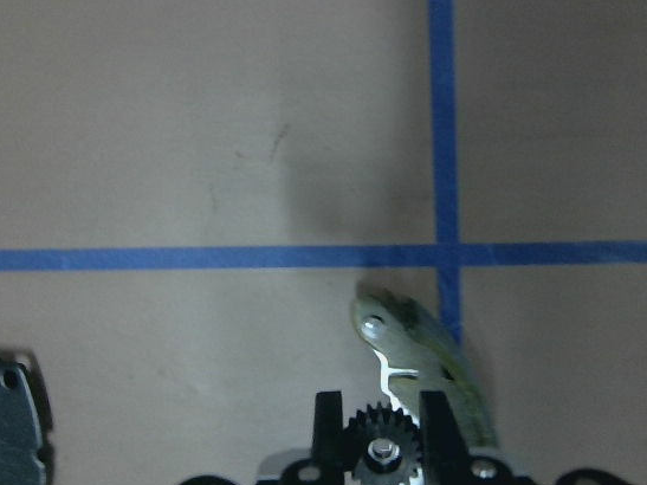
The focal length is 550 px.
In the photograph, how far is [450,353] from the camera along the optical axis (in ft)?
0.714

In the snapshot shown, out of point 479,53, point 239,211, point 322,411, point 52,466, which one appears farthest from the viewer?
point 52,466

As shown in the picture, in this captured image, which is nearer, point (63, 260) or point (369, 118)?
point (369, 118)

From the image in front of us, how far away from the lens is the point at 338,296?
0.801ft

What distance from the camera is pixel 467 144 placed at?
22.5cm

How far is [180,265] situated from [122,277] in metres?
0.027

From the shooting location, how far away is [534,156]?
0.736 ft

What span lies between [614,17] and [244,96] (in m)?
0.151

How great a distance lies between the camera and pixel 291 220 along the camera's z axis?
0.238 metres

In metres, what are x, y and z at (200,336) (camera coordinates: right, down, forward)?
(-0.056, 0.043, 0.253)

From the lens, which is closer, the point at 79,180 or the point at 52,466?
the point at 79,180

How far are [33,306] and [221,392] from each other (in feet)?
0.310

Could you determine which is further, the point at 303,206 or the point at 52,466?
the point at 52,466

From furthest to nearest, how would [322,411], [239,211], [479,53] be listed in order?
1. [239,211]
2. [479,53]
3. [322,411]

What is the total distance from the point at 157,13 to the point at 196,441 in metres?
0.193

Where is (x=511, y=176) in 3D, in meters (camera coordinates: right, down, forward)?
(0.079, -0.027, 0.227)

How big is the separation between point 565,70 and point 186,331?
0.197 meters

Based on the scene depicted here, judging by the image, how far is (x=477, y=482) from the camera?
0.110 metres

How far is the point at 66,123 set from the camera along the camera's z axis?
0.775 ft

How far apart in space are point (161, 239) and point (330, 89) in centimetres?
9.9

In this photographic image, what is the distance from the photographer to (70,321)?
256 millimetres

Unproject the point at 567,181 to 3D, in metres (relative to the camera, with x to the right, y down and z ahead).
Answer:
(0.101, -0.025, 0.225)

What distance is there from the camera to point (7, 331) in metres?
0.260
